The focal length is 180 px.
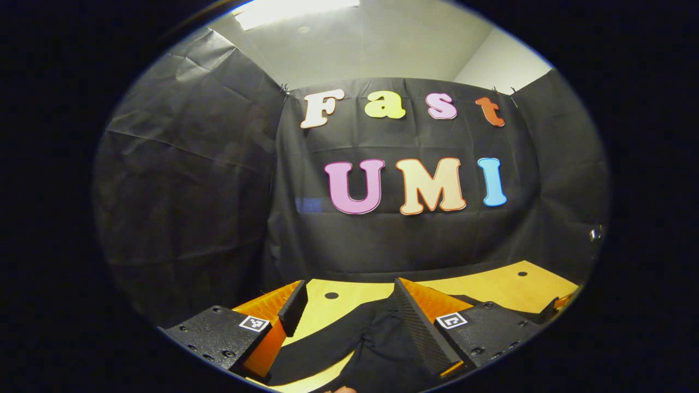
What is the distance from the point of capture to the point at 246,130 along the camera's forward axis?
0.64 meters

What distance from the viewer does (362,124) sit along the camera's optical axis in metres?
0.85

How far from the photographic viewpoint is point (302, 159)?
0.91 meters

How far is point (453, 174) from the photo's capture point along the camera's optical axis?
0.75 metres

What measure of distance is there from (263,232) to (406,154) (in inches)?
33.49

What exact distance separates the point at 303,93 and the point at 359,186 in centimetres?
84.0

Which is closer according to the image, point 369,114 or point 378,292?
point 378,292

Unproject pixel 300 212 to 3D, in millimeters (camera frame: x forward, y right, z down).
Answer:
(887, -260, 83)

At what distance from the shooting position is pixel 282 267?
2.733ft

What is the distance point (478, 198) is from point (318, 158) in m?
0.89

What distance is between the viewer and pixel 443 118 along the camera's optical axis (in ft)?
2.54

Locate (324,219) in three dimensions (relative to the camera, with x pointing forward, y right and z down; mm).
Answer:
(856, -123, 119)

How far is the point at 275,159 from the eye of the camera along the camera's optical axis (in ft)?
3.00

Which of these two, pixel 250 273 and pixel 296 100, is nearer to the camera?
pixel 250 273

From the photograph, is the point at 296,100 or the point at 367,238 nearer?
the point at 367,238

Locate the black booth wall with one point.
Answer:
(185, 207)

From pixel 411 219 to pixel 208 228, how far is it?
33.24 inches

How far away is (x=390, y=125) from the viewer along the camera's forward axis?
2.709 ft
